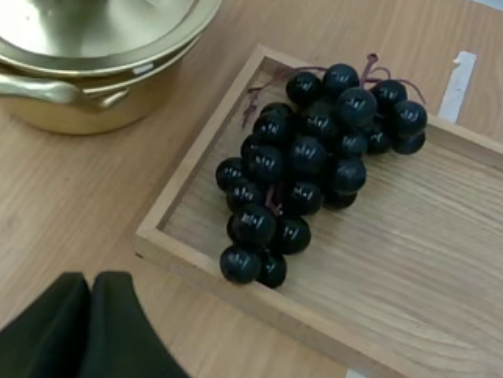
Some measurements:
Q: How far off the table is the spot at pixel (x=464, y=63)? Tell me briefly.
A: Relative to the table, the height of the spot at pixel (x=464, y=63) is 0.0 cm.
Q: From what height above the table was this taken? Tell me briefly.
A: The lens's height over the table is 31.9 cm.
